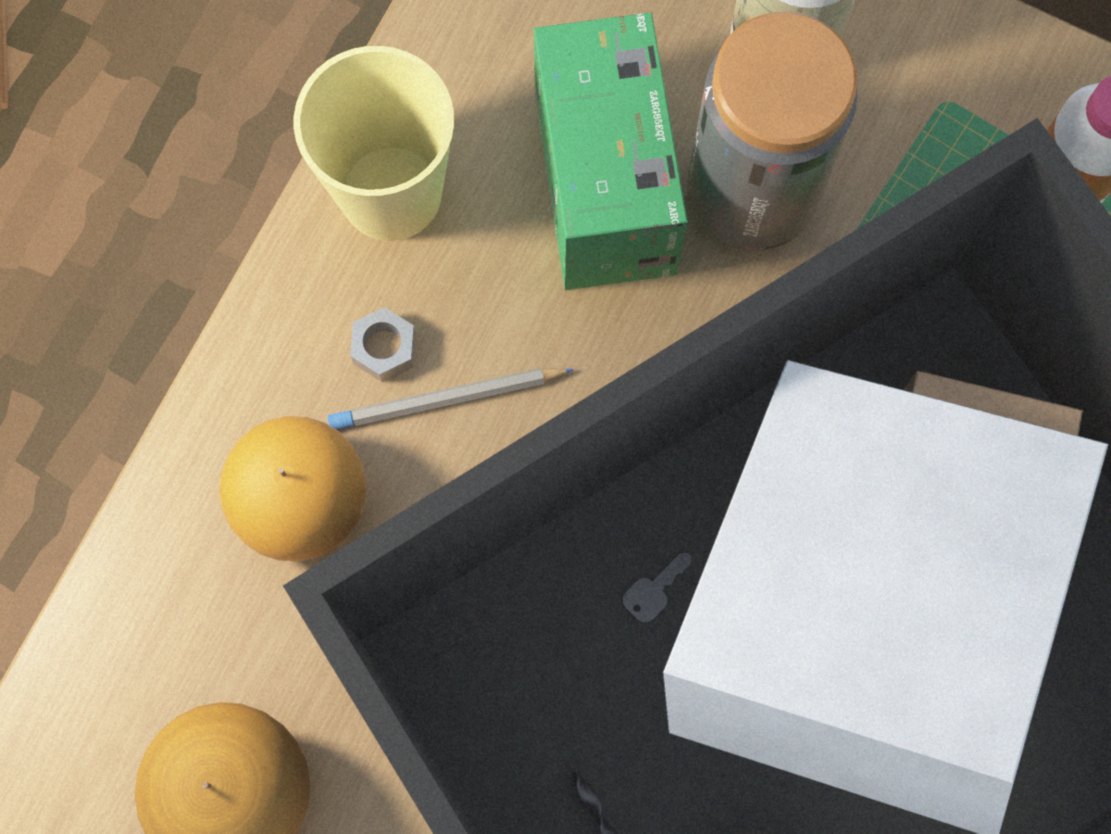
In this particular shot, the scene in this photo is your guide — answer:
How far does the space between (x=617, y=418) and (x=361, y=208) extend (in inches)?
7.82

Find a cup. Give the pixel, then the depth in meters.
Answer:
[378, 138], 1.018 meters

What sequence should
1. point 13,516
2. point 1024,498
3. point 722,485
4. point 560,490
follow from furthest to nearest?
point 13,516 > point 722,485 > point 560,490 > point 1024,498

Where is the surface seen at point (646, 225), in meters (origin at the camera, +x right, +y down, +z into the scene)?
(0.045, -0.095, 0.931)

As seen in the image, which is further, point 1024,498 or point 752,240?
point 752,240

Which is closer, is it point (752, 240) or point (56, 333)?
point (752, 240)

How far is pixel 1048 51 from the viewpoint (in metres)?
1.047

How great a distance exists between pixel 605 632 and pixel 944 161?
0.321 m

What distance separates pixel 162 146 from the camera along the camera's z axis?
1901 millimetres

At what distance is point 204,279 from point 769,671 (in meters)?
1.204

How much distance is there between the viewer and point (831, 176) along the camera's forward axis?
40.53 inches

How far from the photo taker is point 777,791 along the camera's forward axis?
94.7 cm

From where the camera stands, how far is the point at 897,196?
102.6 cm

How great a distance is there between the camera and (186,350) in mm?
1850

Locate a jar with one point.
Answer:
[770,129]

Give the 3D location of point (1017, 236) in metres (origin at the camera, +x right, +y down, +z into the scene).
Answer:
(0.226, -0.088, 0.917)

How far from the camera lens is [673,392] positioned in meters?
0.862

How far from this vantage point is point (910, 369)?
0.999 meters

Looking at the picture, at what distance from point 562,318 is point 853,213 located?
17.0 centimetres
